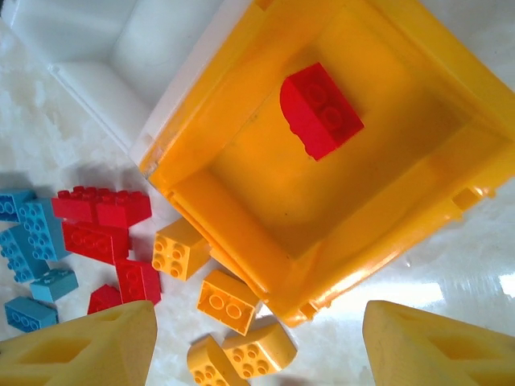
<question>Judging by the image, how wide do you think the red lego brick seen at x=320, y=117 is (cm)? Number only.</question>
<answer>3.7</answer>
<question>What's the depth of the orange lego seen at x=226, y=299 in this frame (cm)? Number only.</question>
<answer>25.5</answer>
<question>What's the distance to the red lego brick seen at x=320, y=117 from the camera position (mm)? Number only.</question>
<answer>174</answer>
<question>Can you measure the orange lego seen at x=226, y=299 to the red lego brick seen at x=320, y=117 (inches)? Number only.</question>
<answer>6.4</answer>
